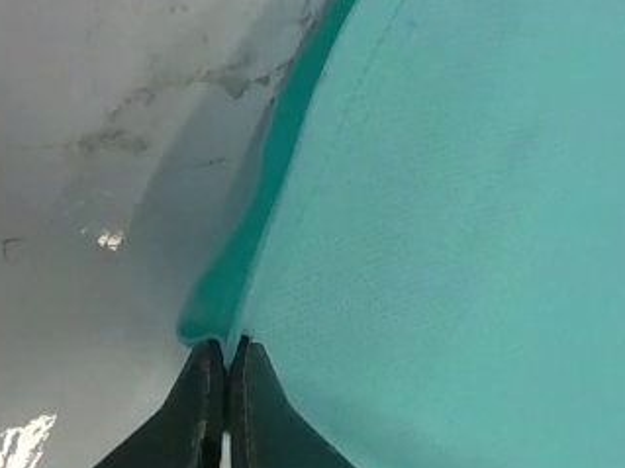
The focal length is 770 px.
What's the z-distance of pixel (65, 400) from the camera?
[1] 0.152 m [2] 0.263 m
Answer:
1
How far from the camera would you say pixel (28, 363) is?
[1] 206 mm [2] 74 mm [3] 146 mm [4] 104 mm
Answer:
3
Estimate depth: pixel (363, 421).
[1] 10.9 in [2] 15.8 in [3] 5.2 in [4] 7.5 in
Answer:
4
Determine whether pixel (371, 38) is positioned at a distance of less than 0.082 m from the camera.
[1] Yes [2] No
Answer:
2
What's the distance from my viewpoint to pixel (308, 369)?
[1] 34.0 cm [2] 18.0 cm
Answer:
2
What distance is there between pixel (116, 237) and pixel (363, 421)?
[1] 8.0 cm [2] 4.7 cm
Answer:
1
